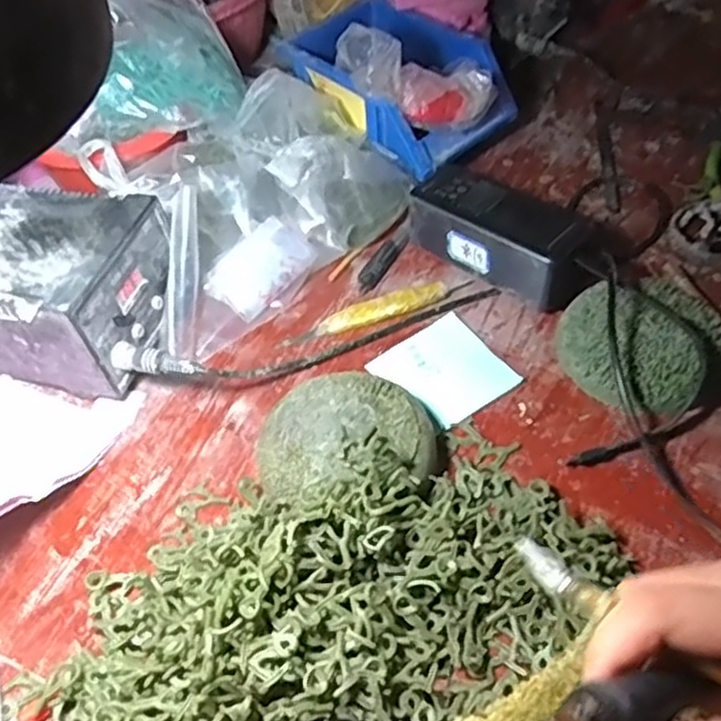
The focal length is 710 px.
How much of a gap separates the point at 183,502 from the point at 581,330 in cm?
28.3

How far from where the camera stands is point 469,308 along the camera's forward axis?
53.0 cm

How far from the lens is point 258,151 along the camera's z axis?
572mm

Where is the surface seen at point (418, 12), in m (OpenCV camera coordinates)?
(0.052, -0.311, 0.654)

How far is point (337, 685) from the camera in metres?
0.33

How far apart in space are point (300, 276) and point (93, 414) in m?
0.18

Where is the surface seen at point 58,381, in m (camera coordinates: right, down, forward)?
(-0.206, 0.014, 0.481)

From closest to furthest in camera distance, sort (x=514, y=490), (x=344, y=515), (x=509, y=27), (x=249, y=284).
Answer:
(x=344, y=515) → (x=514, y=490) → (x=249, y=284) → (x=509, y=27)

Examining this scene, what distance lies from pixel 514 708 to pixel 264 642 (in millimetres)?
119

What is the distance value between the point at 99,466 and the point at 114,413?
0.143 feet

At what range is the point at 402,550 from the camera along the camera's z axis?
380 mm

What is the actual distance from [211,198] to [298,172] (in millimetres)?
71

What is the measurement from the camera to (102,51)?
177 millimetres

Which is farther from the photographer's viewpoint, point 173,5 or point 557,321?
point 173,5

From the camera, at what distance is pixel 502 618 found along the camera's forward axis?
0.37 meters

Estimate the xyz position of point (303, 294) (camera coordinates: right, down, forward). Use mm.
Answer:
(-44, -50, 547)

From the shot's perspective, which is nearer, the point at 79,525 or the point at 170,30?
the point at 79,525

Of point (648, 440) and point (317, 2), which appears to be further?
point (317, 2)

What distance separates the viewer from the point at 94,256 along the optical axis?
44.6 centimetres

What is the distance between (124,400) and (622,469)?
33.0 cm

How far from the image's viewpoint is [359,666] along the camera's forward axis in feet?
1.09

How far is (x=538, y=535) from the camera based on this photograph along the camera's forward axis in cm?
39.1

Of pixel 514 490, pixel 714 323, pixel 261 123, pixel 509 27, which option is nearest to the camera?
pixel 514 490
